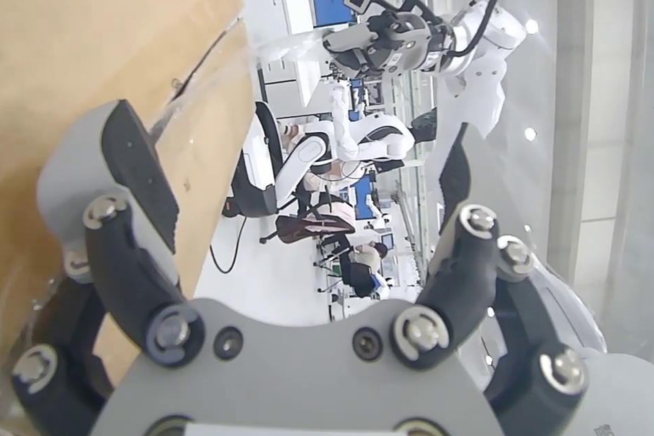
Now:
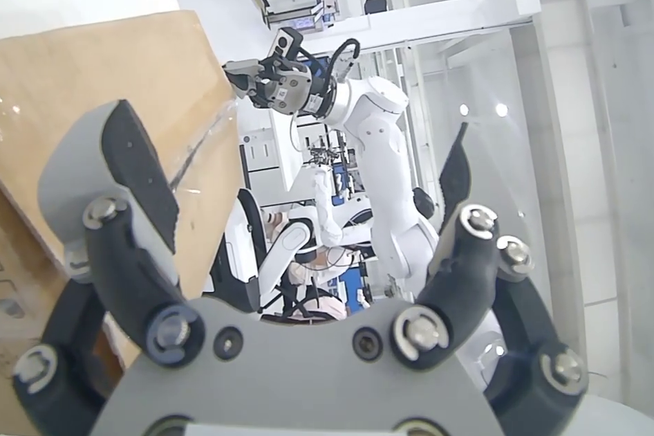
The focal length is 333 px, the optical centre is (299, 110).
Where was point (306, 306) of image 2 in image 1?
[319, 210]
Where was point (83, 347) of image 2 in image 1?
on the gripper
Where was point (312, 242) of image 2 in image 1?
[327, 155]
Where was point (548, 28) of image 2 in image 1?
out of view
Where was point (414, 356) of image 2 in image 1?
on the gripper
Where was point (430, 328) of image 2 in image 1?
on the gripper
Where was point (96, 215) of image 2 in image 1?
on the gripper
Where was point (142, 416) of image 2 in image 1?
on the gripper
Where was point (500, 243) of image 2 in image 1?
on the gripper
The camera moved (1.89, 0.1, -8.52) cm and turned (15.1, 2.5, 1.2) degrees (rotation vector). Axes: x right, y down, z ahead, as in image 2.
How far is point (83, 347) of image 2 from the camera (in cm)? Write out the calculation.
Same point in image 1: it moves with the camera, so can't triangulate
Estimated depth ~ 7.1 cm
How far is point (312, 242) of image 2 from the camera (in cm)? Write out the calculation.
Same point in image 1: (327, 155)
Lens distortion: small
Without the rotation = (327, 155) rotated by (-15.1, -2.5, -1.2) degrees = (316, 249)
Shift in y = 249 - 242 = 7 px, too small to triangulate
Estimated depth ~ 202.7 cm
